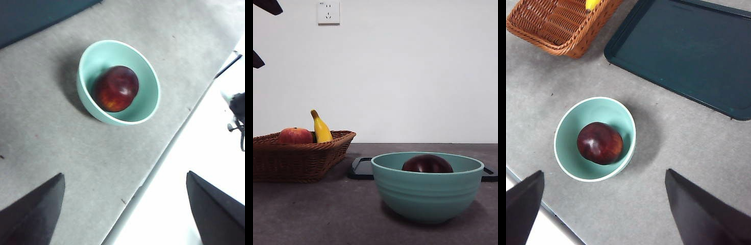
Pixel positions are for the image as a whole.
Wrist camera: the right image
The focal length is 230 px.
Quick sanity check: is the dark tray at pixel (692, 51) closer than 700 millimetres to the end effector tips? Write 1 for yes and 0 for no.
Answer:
1
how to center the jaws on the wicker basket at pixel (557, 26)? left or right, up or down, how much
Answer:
Left: 99 millimetres and up: 84 millimetres.
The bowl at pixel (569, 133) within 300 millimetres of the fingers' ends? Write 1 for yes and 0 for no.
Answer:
1
